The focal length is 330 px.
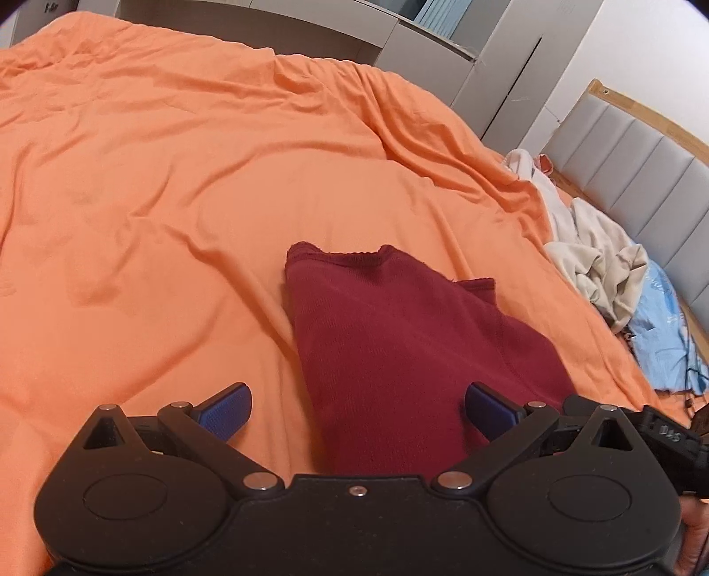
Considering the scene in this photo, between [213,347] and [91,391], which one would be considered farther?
[213,347]

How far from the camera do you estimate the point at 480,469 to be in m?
0.064

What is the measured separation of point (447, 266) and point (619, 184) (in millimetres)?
1084

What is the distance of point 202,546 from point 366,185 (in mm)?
480

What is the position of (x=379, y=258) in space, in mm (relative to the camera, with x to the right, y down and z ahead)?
(16, -37, 256)

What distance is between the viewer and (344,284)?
24.2 centimetres

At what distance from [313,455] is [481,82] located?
1.938 meters

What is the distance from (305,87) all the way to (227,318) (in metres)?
0.618

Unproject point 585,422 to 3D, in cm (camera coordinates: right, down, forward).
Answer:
(7.1, 3.7, 8.2)

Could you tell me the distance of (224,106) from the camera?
48.9 centimetres

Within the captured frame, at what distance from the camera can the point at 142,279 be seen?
202 mm

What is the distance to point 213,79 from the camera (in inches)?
20.88

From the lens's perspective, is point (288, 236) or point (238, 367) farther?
point (288, 236)

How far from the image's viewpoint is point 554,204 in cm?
74.6

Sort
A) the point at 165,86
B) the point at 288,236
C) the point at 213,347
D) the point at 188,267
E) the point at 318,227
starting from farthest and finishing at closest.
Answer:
the point at 165,86 → the point at 318,227 → the point at 288,236 → the point at 188,267 → the point at 213,347

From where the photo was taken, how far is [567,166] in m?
1.125

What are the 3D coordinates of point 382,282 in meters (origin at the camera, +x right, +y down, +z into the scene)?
(0.017, -0.019, 0.260)

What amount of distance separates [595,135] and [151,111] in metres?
1.506

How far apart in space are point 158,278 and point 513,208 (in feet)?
2.410

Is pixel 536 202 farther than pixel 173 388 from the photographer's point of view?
Yes

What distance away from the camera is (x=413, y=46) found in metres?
1.256

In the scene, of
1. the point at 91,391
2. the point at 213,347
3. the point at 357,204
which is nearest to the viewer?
the point at 91,391

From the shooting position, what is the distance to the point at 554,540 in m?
0.038
